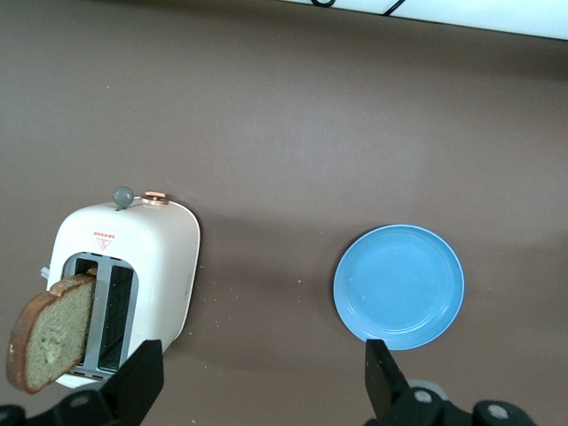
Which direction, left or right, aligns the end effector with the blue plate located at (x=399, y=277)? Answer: The answer is right.
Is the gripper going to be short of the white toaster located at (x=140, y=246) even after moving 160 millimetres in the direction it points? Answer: yes
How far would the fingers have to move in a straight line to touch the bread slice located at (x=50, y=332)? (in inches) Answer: Looks like 11.6 inches.
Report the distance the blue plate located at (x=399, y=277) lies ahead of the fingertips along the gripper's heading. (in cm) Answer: The blue plate located at (x=399, y=277): 37.0 centimetres.
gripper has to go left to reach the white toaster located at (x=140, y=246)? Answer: yes
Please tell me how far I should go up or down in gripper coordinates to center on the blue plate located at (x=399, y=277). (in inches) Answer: Go 2.6 inches down.
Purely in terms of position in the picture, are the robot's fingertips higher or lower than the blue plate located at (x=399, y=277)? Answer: The robot's fingertips are lower in the picture.
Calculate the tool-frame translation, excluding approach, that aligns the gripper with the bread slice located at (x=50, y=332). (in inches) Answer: You'd move 9.0 inches left and 2.7 inches down.
